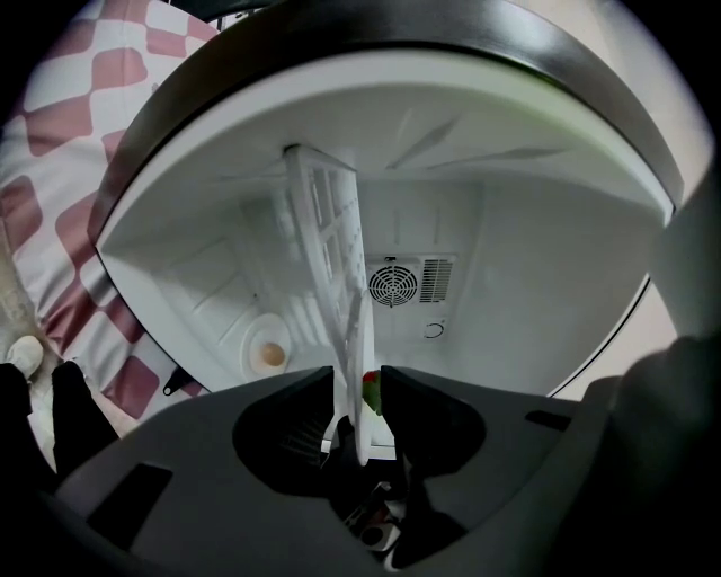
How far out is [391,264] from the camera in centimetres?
25.6

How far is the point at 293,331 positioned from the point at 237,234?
0.762 feet

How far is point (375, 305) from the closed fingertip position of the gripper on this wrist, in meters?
0.198

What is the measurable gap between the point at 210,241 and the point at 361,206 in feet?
0.719

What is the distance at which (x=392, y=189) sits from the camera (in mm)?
199

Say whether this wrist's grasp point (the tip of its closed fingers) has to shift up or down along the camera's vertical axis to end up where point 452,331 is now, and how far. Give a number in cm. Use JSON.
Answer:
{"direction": "down", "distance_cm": 4.0}

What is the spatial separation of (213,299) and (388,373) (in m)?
0.255

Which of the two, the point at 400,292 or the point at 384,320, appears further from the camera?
the point at 384,320

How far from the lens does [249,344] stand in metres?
0.255

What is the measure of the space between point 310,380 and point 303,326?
0.300m

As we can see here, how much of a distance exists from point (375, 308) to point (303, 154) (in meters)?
0.278

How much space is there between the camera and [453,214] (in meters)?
0.207

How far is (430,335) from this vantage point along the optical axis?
0.345m

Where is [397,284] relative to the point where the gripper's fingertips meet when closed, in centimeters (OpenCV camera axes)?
(5.0, -5.7, 16.0)

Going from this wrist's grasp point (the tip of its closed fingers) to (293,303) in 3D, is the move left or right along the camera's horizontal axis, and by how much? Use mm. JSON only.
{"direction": "left", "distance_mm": 142}

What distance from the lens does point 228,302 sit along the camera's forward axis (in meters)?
0.226

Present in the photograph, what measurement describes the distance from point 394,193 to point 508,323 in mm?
217

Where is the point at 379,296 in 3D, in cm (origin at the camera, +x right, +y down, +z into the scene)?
(3.1, 1.7, 29.0)

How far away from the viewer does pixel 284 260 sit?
27.3cm

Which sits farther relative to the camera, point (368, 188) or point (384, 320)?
point (384, 320)

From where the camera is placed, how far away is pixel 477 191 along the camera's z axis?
0.604 ft

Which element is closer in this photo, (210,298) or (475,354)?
(210,298)

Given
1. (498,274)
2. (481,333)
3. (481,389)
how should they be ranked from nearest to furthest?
(481,389)
(498,274)
(481,333)

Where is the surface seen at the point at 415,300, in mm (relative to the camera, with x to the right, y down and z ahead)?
(96, 24, 294)

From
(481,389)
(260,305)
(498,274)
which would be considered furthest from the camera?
(260,305)

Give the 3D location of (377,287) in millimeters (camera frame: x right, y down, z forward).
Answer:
(28, 2, 278)

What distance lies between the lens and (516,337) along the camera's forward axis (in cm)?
15.0
